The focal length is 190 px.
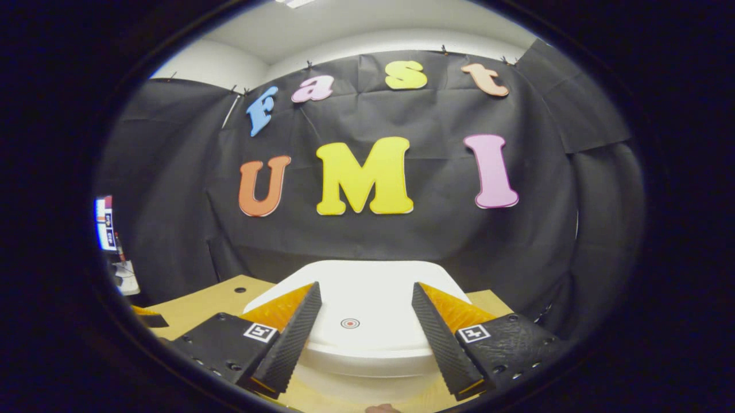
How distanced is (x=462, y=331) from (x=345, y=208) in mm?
590

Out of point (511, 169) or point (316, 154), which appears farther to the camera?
point (316, 154)

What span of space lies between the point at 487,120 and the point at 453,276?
67.4 centimetres

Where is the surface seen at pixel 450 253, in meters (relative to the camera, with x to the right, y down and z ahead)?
(0.268, 0.154, 0.551)

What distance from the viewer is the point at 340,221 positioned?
2.089ft

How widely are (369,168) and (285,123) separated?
0.50 meters

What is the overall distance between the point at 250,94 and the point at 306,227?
1.10m

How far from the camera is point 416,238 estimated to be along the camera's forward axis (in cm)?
58.3

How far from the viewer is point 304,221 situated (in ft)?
2.17

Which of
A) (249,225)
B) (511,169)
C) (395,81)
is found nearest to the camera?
(511,169)

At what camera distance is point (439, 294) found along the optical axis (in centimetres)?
12.5

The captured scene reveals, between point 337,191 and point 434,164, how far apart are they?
1.150ft

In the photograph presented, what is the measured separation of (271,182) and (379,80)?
70.7 cm

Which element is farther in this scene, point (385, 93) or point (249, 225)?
point (249, 225)

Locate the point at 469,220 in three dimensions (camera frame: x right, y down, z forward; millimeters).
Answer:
(325, 31, 529)

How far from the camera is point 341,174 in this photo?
2.076 ft

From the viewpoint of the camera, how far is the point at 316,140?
66.0 centimetres

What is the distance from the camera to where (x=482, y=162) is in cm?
51.0

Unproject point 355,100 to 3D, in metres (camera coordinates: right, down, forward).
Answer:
(-0.058, -0.533, 0.635)

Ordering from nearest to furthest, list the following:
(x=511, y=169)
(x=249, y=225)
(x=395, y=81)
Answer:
(x=511, y=169), (x=395, y=81), (x=249, y=225)

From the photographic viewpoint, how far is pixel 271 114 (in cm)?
72.1

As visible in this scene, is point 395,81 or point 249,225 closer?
point 395,81

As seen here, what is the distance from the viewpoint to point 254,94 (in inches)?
29.82
